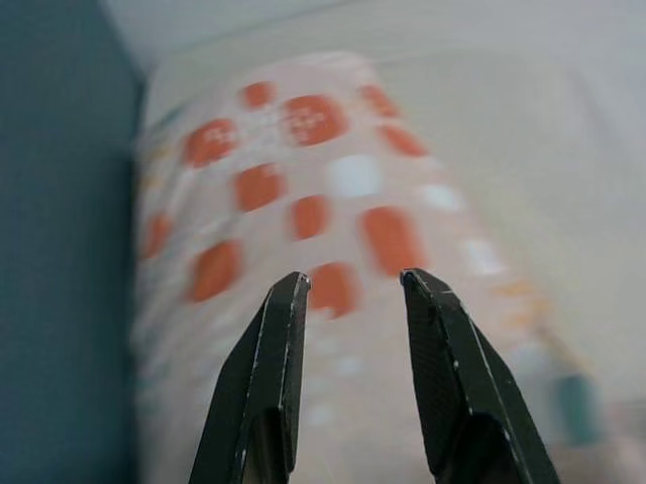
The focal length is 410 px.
the depth at the point at (x=198, y=235)? Measure in mm. A rough figure will do.
390 mm.
So how far away from us is the point at (x=22, y=274) in this picture? Measure in mm. A rough figure will do.
347 mm.
Which one is closer up, the point at (x=228, y=135) or the point at (x=338, y=290)?
The point at (x=338, y=290).
Tell me how much more distant the point at (x=221, y=300) is than the point at (x=258, y=456). Measure in mm. A rough figure will do.
274 mm.
Can you measure the point at (x=258, y=456) to the point at (x=22, y=274)? Measure in mm. A rough figure will do.
371 mm.
What's the camera's distance to the point at (x=416, y=241)? Measure in mm. A rough figure will do.
348 mm.
How long would a straight line from the point at (x=338, y=290) to the point at (x=228, y=135) be? Measure in mm. A rough figure will do.
228 mm.
